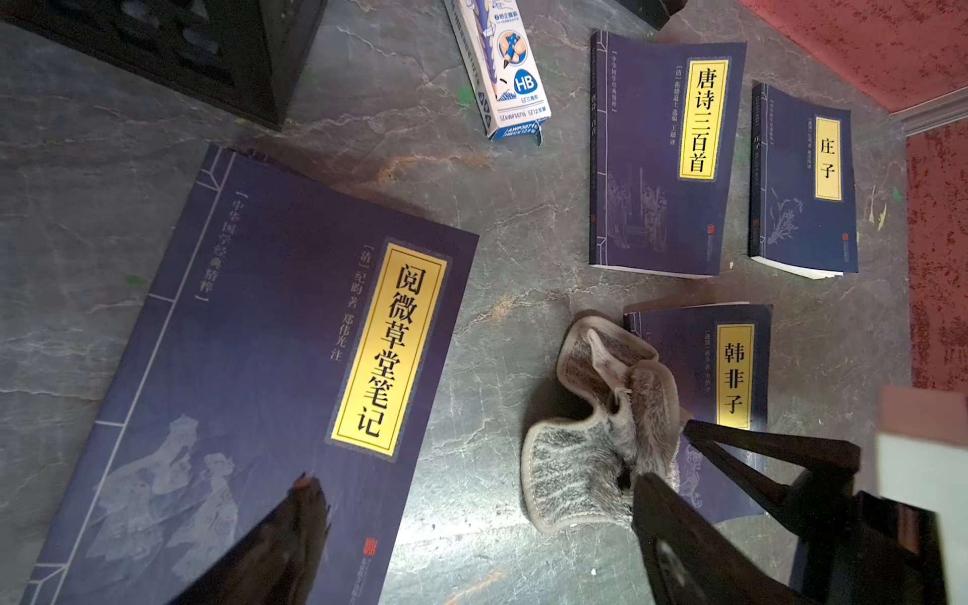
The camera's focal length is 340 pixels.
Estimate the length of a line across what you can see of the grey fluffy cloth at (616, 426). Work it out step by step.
True span ≈ 9.5 cm
Edge pixels: (536, 423), (680, 429)
Span in pixels = √((680 − 536)² + (429 − 423)²) = 144 px
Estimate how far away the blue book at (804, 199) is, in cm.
37.5
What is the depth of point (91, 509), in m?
0.14
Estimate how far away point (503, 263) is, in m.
0.24
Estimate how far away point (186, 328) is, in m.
0.15
